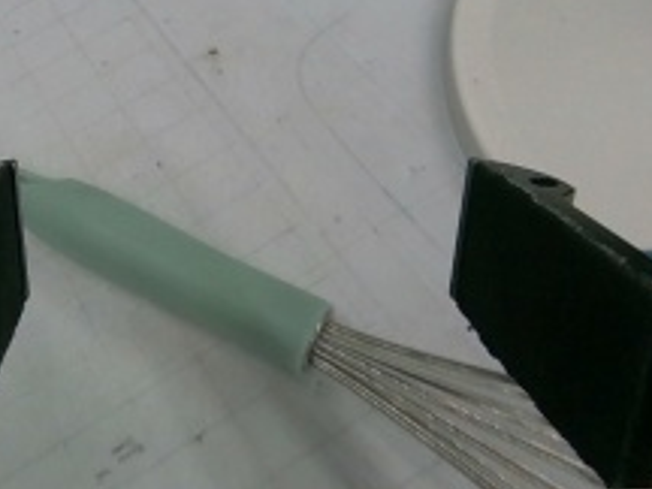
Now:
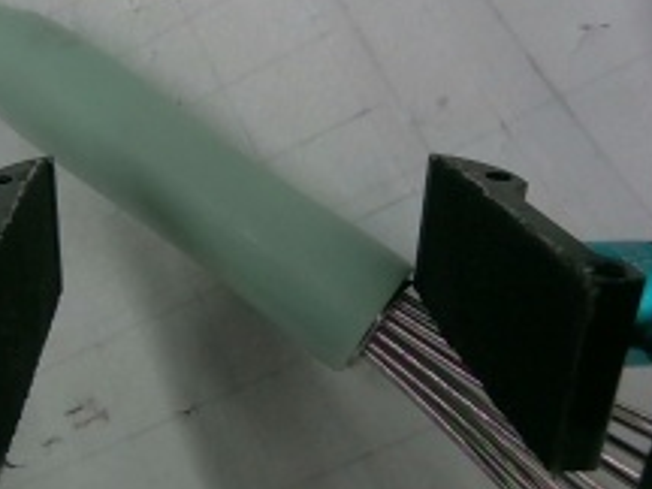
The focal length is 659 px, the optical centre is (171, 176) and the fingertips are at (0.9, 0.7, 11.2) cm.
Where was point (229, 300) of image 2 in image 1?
[220, 355]
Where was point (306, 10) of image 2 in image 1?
[247, 170]
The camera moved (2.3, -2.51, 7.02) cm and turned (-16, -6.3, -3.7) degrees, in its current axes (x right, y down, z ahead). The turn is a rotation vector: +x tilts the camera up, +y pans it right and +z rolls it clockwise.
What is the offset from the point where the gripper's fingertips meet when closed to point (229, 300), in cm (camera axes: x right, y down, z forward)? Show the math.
In image 1: (220, 355)
Lens distortion: small
Corrected for the turn = (220, 355) rotated by (16, 6.3, 3.7) degrees = (285, 173)
Disparity in y = 173 - 300 = -127 px
Pixels from centre = 173 - 176 = -3 px
Depth = (focal length * move down - pixels from centre * move ahead) / disparity = (659 * (-2.51) - (-3) * 7.02) / (-127) = (-1654.09 - (-21.06)) / (-127) = -1633.03 / (-127) = 12.9 cm
Right of the camera = (x - centre x) * depth / focal length = (229 - 171) * 12.9 / 659 = 1.1 cm
Down from the camera = (y - centre y) * depth / focal length = (300 - 176) * 12.9 / 659 = 2.4 cm
From the fingertips = (right, down, depth) - fingertips = (1.1, 2.4, 12.9) - (0.9, 0.7, 11.2) = (0.2, 1.7, 1.7) cm
If I closed now, would that point be between the fingertips? no
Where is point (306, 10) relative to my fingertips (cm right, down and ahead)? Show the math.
In image 1: (247, 170)
Lens distortion: small
Corrected for the turn = (247, 170) rotated by (16, 6.3, 3.7) degrees = (333, -14)
Disparity in x = 333 - 306 = 27 px
Pixels from centre = 333 - 171 = 162 px
Depth = (focal length * move right - pixels from centre * move ahead) / disparity = (659 * 2.3 - 162 * 7.02) / 27 = (1515.7 - 1137.24) / 27 = 378.46 / 27 = 14.0 cm
Right of the camera = (x - centre x) * depth / focal length = (306 - 171) * 14.0 / 659 = 2.9 cm
Down from the camera = (y - centre y) * depth / focal length = (10 - 176) * 14.0 / 659 = -3.5 cm
From the fingertips = (right, down, depth) - fingertips = (2.9, -3.5, 14.0) - (0.9, 0.7, 11.2) = (2.0, -4.2, 2.8) cm
If I closed now, would that point be between the fingertips? no
